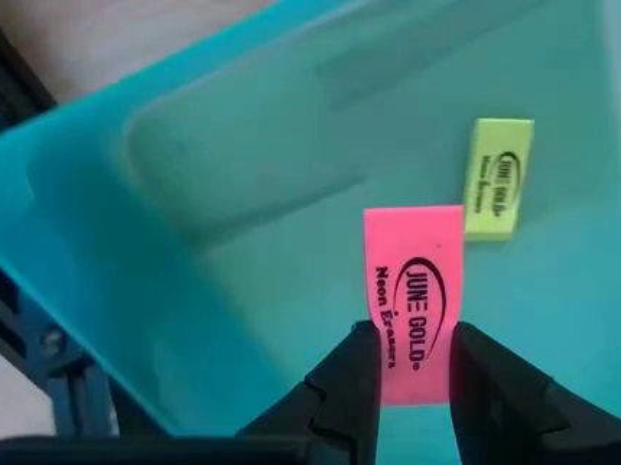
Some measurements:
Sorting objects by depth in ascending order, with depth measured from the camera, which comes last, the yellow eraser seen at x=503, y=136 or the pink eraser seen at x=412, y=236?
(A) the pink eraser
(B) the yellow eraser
B

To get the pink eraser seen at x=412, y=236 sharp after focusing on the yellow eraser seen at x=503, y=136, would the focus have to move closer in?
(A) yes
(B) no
A

